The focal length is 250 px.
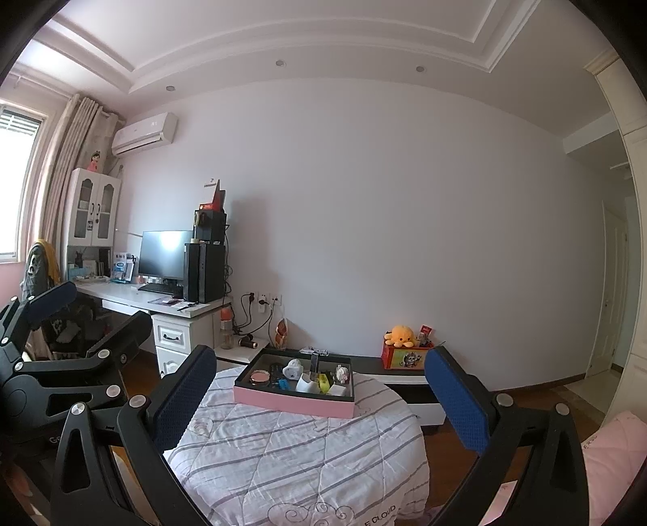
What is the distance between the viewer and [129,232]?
5.995ft

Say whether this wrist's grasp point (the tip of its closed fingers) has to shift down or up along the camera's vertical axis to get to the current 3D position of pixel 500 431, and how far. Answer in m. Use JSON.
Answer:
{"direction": "down", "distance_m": 0.018}

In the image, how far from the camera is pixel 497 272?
1.537 meters

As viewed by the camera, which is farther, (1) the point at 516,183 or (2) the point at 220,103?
(2) the point at 220,103

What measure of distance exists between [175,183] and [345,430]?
6.967ft

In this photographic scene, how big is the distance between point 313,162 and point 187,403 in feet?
5.811

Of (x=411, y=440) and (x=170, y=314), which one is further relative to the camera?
(x=170, y=314)

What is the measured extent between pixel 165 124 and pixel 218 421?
2329 mm

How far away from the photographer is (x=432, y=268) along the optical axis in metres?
1.588

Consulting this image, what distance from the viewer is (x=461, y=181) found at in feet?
5.034

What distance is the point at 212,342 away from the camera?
144.5 centimetres

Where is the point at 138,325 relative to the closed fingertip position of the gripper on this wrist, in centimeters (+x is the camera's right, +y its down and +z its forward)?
(-10.4, -0.9, -1.5)

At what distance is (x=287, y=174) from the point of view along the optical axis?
5.425 ft

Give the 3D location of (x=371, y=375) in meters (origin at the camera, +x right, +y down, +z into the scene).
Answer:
(0.311, 0.571, 1.354)

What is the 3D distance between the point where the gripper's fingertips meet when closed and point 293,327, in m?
1.603

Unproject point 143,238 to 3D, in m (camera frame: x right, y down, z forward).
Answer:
(-1.392, -0.307, 1.614)

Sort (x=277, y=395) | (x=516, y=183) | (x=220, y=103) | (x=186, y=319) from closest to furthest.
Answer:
(x=277, y=395) < (x=186, y=319) < (x=516, y=183) < (x=220, y=103)

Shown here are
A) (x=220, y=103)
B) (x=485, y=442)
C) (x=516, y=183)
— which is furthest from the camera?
(x=220, y=103)

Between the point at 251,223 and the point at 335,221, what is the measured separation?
1.921ft

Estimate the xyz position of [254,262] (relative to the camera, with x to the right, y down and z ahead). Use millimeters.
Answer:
(-441, -100, 1698)

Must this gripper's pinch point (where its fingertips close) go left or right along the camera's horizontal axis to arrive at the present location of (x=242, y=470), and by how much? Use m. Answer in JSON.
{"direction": "left", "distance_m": 0.125}

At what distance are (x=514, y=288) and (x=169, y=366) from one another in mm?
2506

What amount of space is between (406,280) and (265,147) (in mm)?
1399

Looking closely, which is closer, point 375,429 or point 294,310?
point 375,429

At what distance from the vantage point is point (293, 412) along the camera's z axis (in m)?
0.503

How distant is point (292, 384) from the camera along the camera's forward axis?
61.6 centimetres

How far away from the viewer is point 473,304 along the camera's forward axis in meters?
1.567
